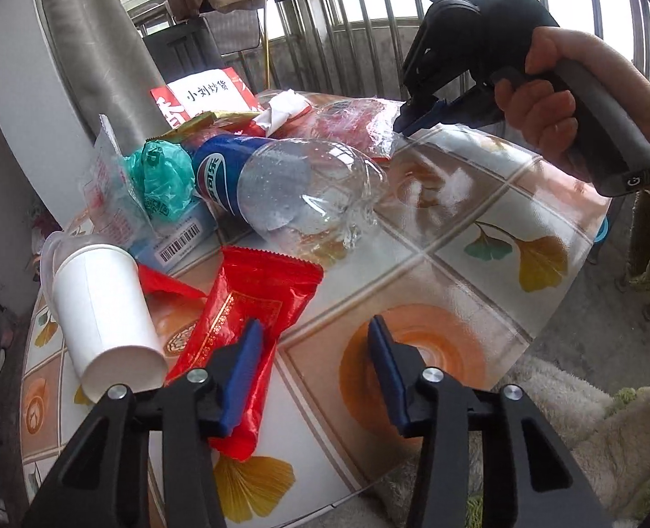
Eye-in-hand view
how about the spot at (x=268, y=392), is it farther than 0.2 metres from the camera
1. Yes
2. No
2
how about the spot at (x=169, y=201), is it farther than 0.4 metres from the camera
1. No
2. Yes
1
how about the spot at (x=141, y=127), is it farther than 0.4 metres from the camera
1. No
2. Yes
2
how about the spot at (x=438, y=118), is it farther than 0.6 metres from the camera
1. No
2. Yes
1
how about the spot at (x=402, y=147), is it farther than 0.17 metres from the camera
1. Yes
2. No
1
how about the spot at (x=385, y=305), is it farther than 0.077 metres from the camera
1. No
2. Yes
2
